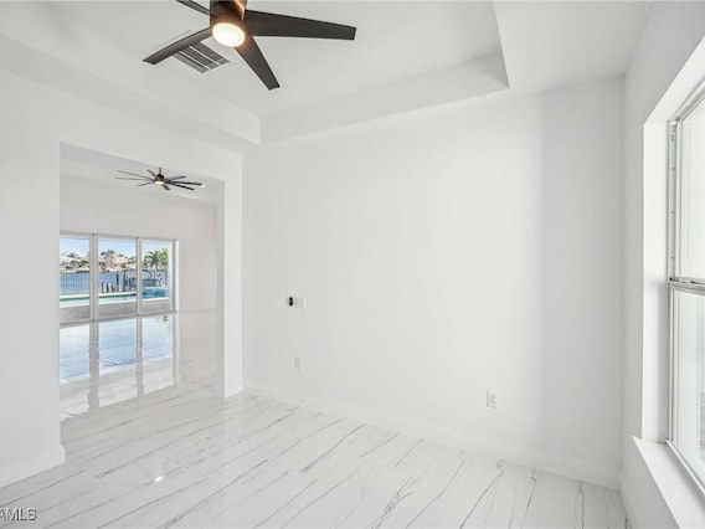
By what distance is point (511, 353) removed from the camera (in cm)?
286

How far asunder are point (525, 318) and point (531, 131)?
1.32 metres

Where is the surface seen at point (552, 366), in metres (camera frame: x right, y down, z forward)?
(1.37, 0.70, 2.72)

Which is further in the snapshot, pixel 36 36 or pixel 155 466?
pixel 155 466

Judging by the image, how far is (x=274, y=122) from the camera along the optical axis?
3.81 m

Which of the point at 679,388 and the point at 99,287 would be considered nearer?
the point at 679,388

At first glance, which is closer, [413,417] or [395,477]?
[395,477]

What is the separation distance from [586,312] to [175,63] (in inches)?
134

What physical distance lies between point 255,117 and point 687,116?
329 centimetres

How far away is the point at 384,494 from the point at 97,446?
2.20 metres

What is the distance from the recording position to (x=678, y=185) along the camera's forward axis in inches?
77.2

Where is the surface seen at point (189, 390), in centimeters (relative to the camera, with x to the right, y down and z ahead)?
(-179, 138, 429)

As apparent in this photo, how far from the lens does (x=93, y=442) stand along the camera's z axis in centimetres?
303

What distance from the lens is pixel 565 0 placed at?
1.84m

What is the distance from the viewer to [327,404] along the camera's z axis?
371 centimetres

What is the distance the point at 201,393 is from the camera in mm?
4217

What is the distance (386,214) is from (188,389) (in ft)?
9.62

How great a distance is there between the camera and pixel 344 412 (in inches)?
142

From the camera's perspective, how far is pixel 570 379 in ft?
8.72

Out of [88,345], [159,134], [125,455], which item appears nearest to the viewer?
[125,455]

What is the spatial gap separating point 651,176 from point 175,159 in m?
3.56

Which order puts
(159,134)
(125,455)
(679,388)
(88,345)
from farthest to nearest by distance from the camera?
(88,345) → (159,134) → (125,455) → (679,388)

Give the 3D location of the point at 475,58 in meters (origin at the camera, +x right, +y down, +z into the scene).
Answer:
(0.89, -1.48, 2.85)
